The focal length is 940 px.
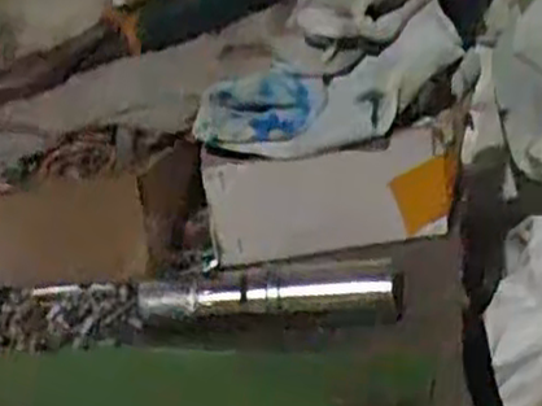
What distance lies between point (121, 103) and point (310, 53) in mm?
103

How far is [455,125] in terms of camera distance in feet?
1.489

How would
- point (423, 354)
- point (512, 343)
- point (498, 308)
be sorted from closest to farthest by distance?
point (423, 354) < point (512, 343) < point (498, 308)

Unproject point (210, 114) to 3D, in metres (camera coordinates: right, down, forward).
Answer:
(-0.029, -0.042, 0.457)

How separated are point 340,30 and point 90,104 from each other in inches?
5.41

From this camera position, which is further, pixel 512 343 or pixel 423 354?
pixel 512 343

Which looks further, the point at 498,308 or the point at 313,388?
the point at 498,308

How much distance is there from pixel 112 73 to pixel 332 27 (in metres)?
0.127

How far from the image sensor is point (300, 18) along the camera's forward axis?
48.7cm

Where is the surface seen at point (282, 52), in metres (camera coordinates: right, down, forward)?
(0.006, -0.077, 0.494)

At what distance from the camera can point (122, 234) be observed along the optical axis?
0.463 m

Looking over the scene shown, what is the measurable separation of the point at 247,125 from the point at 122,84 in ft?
0.302

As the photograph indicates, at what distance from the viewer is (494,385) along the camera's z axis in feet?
1.969

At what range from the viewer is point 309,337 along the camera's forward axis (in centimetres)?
43.2

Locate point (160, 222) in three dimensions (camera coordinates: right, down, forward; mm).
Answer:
(-55, 10, 464)

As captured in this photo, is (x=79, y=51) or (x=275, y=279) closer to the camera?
(x=275, y=279)

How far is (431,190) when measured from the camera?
0.470 m

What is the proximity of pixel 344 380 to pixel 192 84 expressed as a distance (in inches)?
7.18

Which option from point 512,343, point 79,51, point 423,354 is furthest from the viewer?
point 512,343

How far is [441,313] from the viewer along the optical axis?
43.3cm

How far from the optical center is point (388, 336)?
1.405 feet

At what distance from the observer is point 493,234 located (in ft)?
2.751

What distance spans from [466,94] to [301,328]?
0.463 ft
